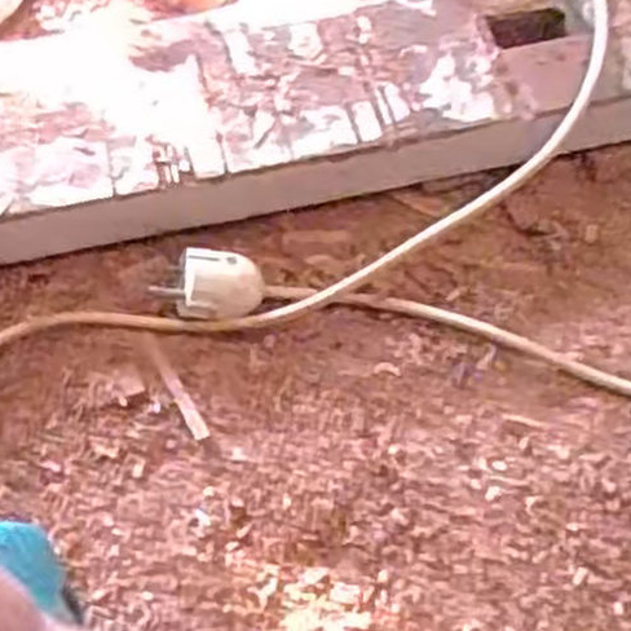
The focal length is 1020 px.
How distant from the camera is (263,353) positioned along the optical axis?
1.821 ft

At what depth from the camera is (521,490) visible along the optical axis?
20.74 inches

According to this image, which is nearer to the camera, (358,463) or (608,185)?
(358,463)

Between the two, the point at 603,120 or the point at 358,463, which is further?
the point at 603,120

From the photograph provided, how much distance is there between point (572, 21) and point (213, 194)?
24.2 cm

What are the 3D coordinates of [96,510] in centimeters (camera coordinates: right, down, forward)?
(-11.0, 9.7, 50.6)

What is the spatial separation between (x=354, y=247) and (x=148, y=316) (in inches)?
5.04

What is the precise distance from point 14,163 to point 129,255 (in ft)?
0.270

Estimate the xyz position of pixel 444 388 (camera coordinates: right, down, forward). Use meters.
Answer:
(0.067, 0.038, 0.554)

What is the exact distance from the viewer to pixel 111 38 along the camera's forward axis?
611 mm

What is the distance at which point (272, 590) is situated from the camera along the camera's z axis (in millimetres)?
493

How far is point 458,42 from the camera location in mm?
602

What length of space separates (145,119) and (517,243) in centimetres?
22.3

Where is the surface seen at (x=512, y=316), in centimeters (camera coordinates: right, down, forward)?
(10.6, 0.0, 57.5)

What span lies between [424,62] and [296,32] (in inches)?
3.04

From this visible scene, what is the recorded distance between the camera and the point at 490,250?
23.45 inches

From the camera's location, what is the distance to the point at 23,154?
1.776 ft

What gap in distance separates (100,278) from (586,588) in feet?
0.964

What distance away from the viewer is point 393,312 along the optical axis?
0.566 meters

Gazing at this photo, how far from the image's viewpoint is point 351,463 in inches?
20.82
